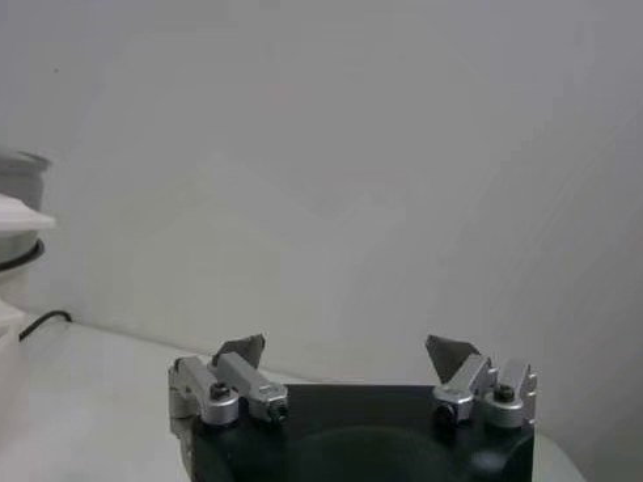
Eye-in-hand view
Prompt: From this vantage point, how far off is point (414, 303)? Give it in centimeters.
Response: 52.2

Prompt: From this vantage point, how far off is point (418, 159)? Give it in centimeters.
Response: 50.3

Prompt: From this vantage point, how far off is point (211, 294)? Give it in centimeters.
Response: 56.3

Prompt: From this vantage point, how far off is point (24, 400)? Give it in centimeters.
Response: 40.1

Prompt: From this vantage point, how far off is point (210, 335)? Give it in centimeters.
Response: 56.9

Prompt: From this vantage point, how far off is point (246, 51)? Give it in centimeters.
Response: 53.0

